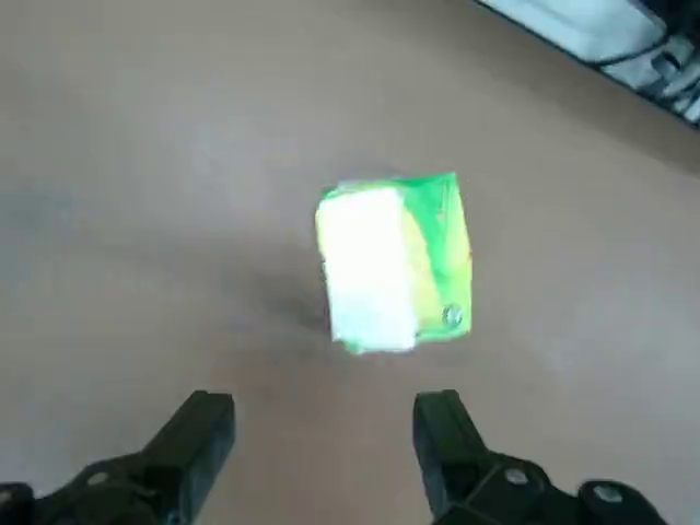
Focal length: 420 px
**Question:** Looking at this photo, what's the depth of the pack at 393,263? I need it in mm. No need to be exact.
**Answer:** about 302 mm

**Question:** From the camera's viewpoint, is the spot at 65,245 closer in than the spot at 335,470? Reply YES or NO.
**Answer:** YES

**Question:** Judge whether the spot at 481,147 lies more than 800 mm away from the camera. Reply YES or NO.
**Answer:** NO

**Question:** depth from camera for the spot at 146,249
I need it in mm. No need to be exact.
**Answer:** about 341 mm

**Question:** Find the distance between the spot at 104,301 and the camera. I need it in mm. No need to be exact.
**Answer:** about 339 mm

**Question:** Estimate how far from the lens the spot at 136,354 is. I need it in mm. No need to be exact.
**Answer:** about 347 mm

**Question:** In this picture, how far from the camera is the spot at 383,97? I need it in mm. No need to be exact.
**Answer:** about 360 mm

